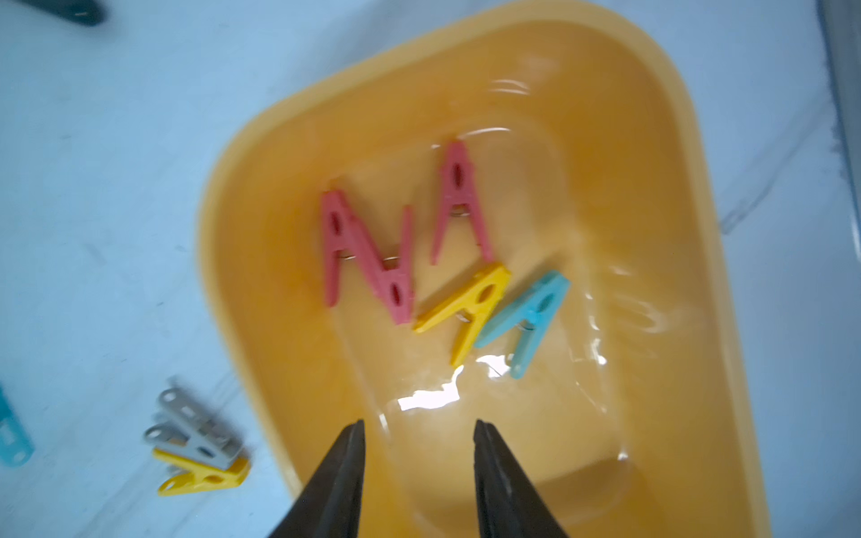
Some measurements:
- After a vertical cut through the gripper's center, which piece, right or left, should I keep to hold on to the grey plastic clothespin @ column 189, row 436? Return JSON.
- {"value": "left"}
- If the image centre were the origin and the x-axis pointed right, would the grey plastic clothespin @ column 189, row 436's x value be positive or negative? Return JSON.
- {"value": "negative"}
